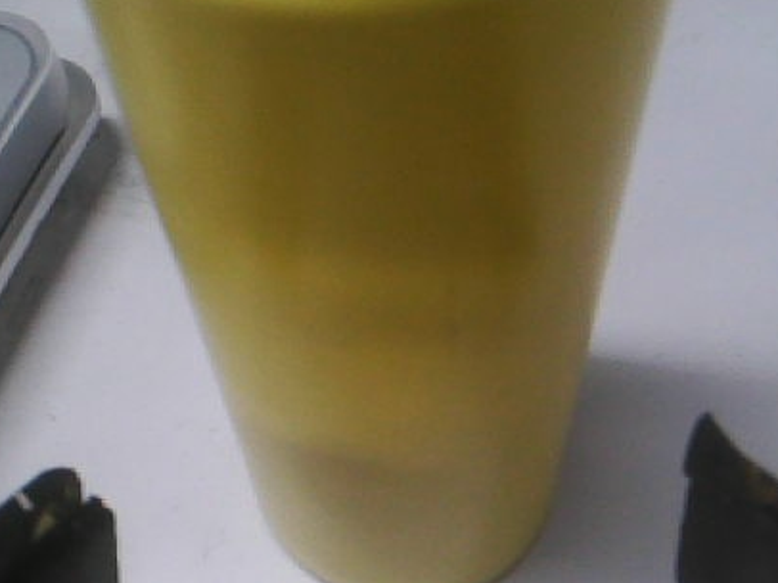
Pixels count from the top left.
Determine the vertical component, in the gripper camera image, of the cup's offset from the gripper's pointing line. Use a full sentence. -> Looking through the wrist camera, the vertical separation between the gripper's forward line and the cup is 2.4 inches up.
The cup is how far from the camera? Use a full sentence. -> Looking through the camera, the cup is about 3.1 inches away.
